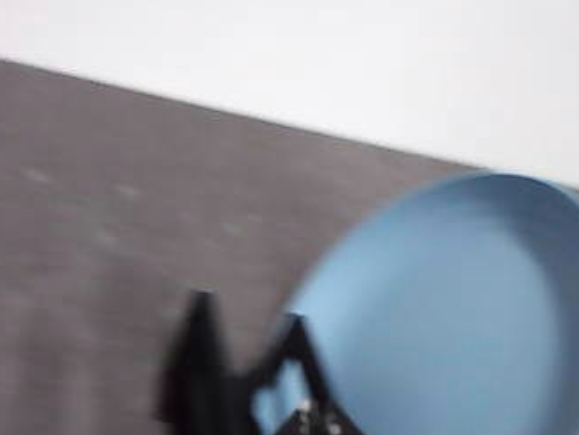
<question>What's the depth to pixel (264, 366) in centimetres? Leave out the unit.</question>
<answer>42.0</answer>
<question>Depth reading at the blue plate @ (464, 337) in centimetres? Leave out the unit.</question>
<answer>39.6</answer>
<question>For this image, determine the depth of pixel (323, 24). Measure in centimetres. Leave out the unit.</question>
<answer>78.4</answer>
